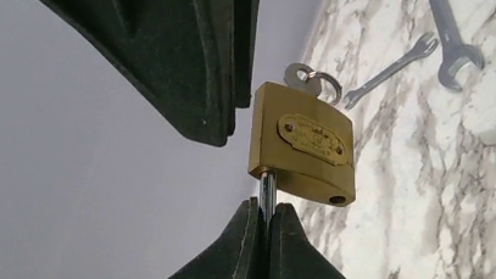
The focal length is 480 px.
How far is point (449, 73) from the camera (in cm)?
48.8
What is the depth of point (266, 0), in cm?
78.0
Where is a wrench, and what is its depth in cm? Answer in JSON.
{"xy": [458, 51], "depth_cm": 48.8}
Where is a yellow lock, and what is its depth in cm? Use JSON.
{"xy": [301, 135], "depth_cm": 14.8}
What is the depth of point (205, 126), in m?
0.119
